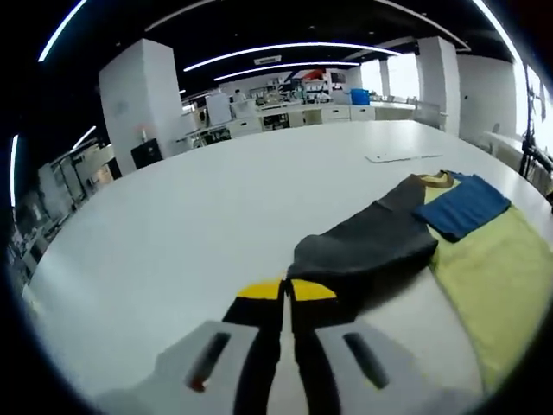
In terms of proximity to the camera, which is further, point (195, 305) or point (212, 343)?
point (195, 305)

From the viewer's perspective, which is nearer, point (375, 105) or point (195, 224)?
point (195, 224)

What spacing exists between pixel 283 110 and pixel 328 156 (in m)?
2.154

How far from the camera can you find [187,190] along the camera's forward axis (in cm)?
44.0

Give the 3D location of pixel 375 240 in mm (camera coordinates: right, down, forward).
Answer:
(112, 46, 202)

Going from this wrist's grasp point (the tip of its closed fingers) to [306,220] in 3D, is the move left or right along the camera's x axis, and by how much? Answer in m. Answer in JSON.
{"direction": "right", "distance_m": 0.035}

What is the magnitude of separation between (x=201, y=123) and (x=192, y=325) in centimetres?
254.1

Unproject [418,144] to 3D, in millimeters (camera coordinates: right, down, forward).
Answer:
(485, -212, 504)

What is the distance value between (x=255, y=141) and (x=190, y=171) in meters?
0.324

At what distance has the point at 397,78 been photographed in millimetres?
4081

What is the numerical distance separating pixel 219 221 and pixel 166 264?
0.385ft

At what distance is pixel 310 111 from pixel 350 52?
499.6cm

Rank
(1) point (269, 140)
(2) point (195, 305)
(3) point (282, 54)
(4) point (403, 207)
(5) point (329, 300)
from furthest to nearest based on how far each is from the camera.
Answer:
(3) point (282, 54), (1) point (269, 140), (4) point (403, 207), (2) point (195, 305), (5) point (329, 300)

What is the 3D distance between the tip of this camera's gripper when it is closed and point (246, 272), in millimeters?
95

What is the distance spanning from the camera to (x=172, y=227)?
0.995ft

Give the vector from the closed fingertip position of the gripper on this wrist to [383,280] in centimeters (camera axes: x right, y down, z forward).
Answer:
(10.8, 3.1, 3.7)

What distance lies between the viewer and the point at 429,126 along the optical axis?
0.791 metres

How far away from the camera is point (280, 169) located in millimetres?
449

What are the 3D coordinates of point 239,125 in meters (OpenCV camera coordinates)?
(-0.545, -0.956, 2.064)

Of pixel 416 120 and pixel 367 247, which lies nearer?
pixel 367 247

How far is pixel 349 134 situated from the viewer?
0.666 meters

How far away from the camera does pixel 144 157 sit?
1747 mm

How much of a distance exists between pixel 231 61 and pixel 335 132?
5954 millimetres

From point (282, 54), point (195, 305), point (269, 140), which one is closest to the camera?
point (195, 305)

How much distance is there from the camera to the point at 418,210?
227mm

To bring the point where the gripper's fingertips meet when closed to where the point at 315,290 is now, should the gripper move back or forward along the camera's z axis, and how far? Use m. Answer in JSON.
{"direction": "back", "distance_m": 0.031}

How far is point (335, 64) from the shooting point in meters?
5.473
